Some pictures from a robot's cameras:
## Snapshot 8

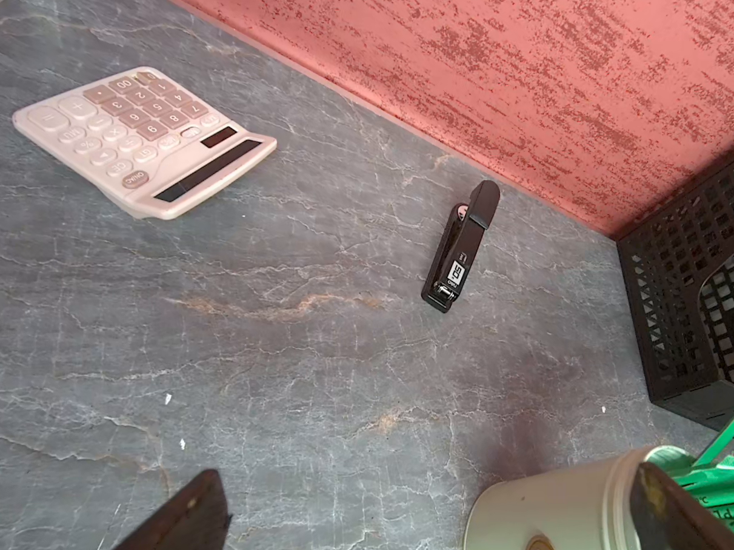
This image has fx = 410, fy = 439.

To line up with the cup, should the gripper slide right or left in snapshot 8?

right

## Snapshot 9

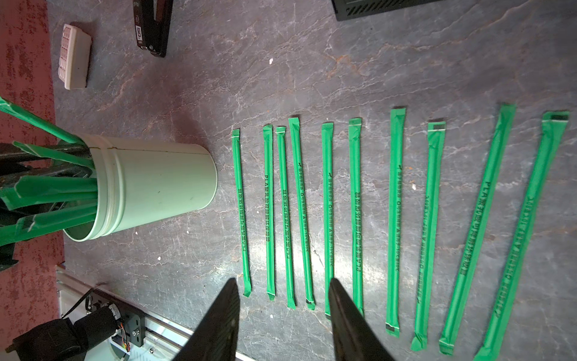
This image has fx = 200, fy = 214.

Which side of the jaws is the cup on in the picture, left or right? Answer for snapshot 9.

left

